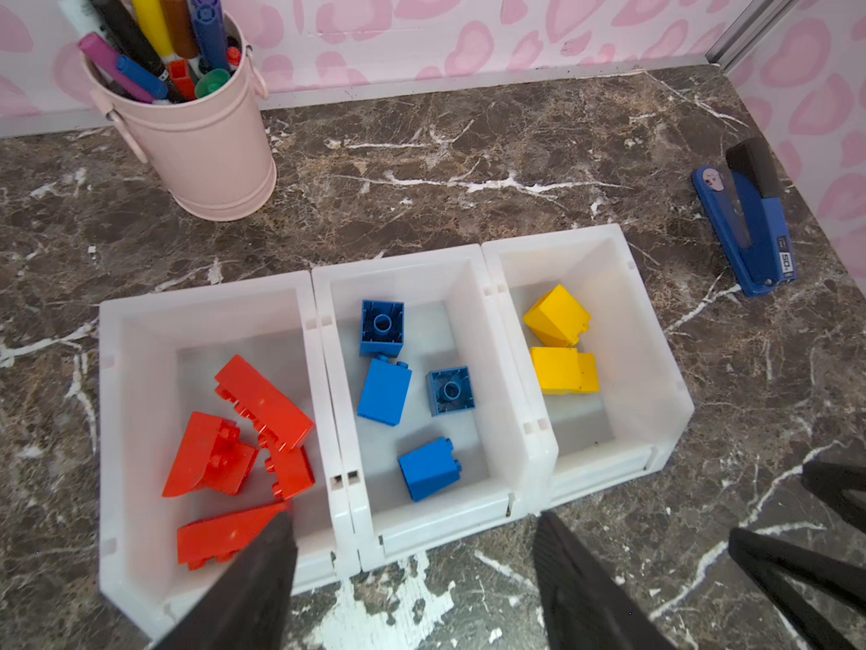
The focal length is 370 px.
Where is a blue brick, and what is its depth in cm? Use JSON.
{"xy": [388, 382], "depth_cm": 26.8}
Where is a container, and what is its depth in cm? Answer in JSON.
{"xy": [200, 141], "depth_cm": 24.7}
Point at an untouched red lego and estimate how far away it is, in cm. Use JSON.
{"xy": [215, 538], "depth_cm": 22.6}
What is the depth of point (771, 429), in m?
0.351
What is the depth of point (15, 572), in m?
0.232
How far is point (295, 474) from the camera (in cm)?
24.2
